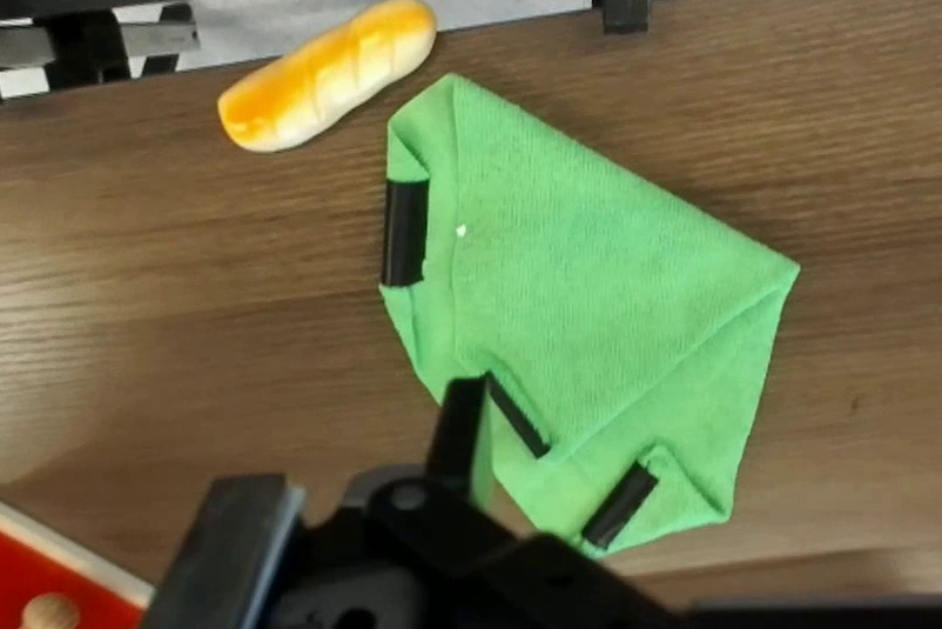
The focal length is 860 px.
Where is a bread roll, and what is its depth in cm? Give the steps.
Position in the image: (291, 99)
Endpoints: (229, 134), (434, 21)
Size in pixels = √((434 − 229)² + (134 − 21)²) = 234 px
Actual size ≈ 10.2 cm
Depth = focal length × actual size ÷ size in pixels = 860 × 10.2 ÷ 234 = 37.5 cm
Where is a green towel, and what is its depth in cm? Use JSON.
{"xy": [589, 293], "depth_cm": 39.7}
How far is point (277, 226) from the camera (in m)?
0.40
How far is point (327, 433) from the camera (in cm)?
43.7
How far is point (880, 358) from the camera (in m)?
0.42
